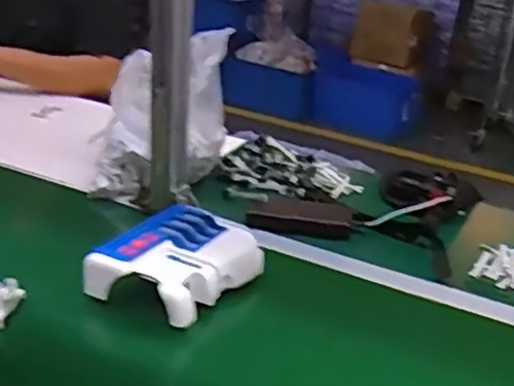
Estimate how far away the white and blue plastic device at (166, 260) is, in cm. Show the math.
Opposite edges: (83, 291), (264, 253)
Real size ~ 22.6 cm
Size in the image = sqrt((264 - 83)**2 + (291 - 253)**2) = 185 px
Focal length ~ 680 px
Depth = focal length * real size / size in the image = 680 * 22.6 / 185 = 83.1 cm
